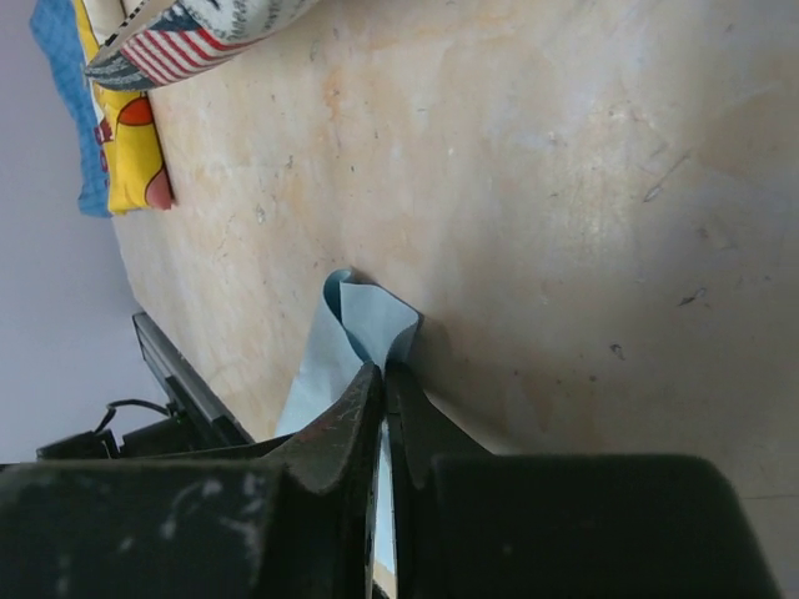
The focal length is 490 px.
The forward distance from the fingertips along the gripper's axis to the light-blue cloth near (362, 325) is 0.7 in.
